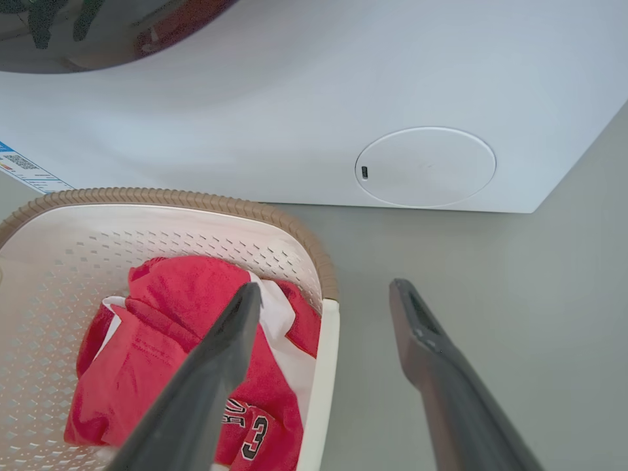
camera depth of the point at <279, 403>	24.2 centimeters
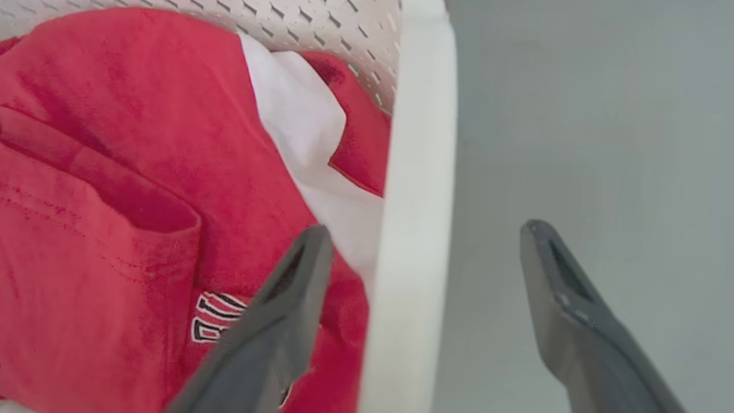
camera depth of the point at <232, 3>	17.4 centimeters
